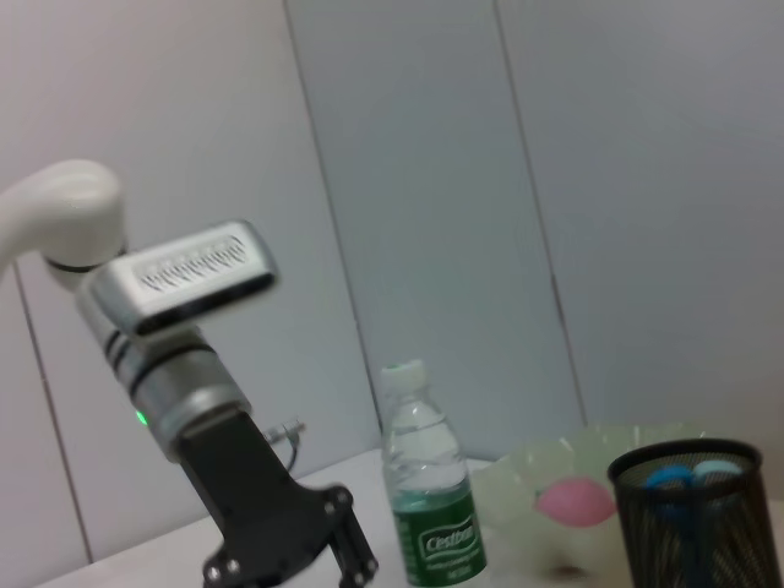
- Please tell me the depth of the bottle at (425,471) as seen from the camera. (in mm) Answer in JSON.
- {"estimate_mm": 504}
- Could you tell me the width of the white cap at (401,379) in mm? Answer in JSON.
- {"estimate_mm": 21}
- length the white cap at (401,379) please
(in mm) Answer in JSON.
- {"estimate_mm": 32}
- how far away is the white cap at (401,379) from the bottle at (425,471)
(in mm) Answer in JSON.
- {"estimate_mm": 64}
